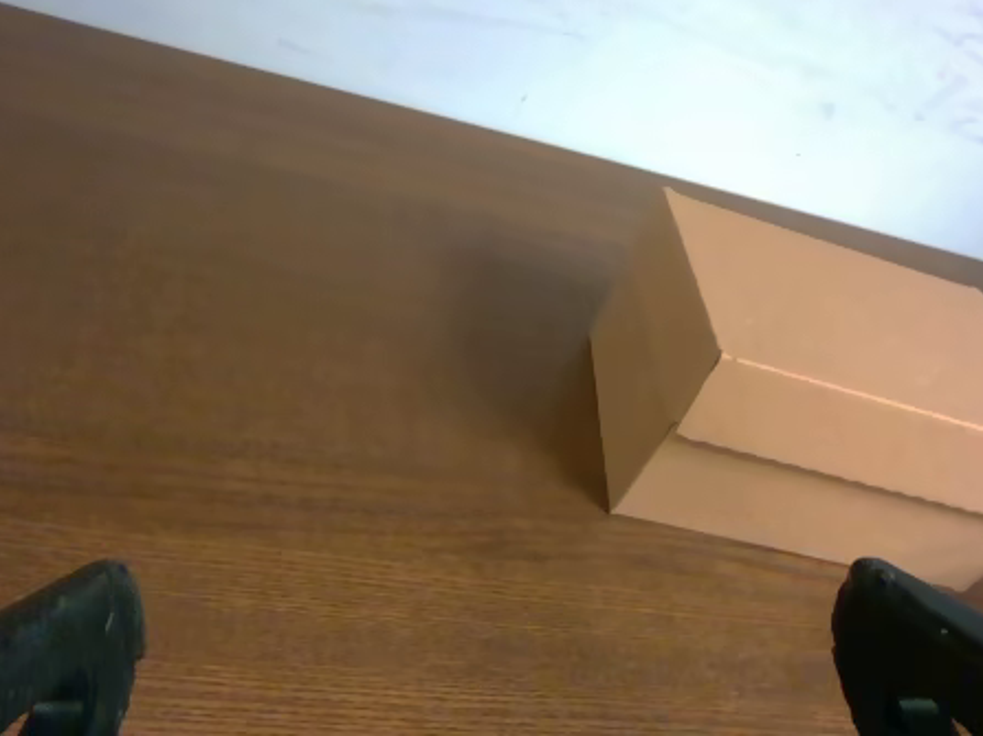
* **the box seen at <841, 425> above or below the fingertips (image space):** Above.
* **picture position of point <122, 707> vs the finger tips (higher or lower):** Lower.
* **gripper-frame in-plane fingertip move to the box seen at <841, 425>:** Right 14 centimetres and down 8 centimetres.
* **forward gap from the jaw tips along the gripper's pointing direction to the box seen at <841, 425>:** 17 centimetres.
